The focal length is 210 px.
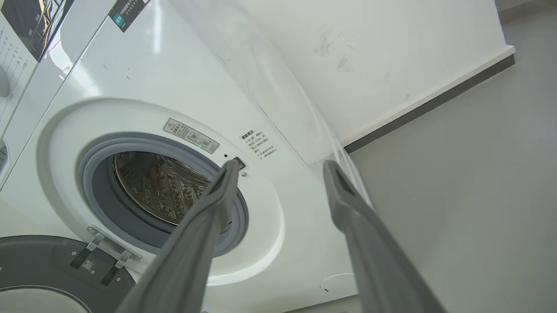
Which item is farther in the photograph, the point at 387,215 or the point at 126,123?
the point at 387,215

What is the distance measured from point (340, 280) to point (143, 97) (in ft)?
1.759

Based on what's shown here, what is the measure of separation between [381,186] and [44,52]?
2.857 ft

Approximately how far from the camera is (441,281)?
1.507 feet

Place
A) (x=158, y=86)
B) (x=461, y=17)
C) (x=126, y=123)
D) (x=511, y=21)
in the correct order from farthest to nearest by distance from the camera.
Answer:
(x=511, y=21)
(x=461, y=17)
(x=126, y=123)
(x=158, y=86)

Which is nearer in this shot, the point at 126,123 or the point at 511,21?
the point at 126,123

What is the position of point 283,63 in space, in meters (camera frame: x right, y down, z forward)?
(0.015, -0.272, 0.646)

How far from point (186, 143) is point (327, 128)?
535mm

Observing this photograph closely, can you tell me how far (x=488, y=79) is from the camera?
2.535 feet

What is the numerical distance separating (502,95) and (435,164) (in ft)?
1.117

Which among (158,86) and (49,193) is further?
(49,193)

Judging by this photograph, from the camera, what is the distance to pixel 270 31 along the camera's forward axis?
76.9 centimetres

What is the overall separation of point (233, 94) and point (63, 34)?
0.723 feet

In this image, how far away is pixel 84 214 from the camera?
463 millimetres

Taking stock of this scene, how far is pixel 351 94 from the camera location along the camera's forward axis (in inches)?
34.00

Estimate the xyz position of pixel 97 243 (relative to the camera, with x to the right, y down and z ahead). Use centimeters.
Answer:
(-41.4, 20.7, 47.7)

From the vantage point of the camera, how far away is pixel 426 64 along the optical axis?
772mm

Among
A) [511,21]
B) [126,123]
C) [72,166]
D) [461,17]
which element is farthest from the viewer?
[511,21]

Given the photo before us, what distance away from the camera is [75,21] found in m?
0.242

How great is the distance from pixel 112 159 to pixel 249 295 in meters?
0.470

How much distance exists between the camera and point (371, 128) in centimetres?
92.8

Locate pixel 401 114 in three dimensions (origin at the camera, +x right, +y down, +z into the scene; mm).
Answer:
(500, -158, 868)

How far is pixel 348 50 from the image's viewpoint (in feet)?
2.560
